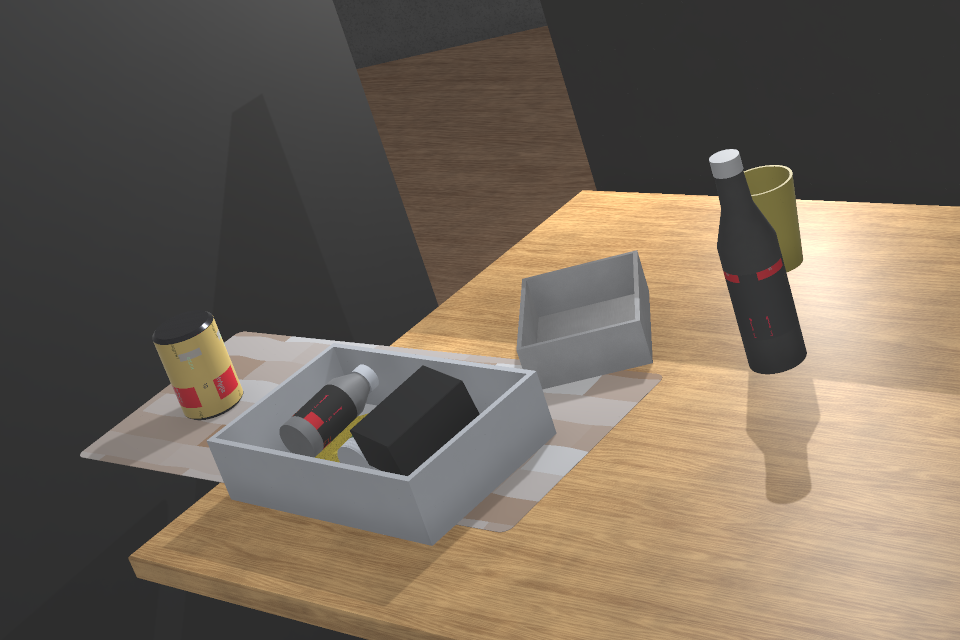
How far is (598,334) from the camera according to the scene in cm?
204.2

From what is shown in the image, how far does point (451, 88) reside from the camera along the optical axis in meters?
5.39

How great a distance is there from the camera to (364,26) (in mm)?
5734

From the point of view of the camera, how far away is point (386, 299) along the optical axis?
2779 millimetres

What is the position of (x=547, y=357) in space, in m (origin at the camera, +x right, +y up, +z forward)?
(0.071, -0.040, 2.058)

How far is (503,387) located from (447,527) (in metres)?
0.18

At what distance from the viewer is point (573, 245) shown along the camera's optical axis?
7.813 ft

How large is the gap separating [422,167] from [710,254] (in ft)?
8.90

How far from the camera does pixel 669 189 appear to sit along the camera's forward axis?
248.3cm

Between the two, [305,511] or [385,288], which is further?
[385,288]

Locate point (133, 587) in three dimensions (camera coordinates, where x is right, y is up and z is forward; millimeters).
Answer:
(-442, -341, 2482)

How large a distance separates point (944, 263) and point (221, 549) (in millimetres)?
813

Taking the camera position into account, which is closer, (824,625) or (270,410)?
(824,625)

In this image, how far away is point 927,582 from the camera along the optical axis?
5.202 ft

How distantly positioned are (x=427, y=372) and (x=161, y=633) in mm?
766

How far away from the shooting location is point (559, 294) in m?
2.21

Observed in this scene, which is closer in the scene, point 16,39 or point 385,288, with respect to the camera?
point 16,39
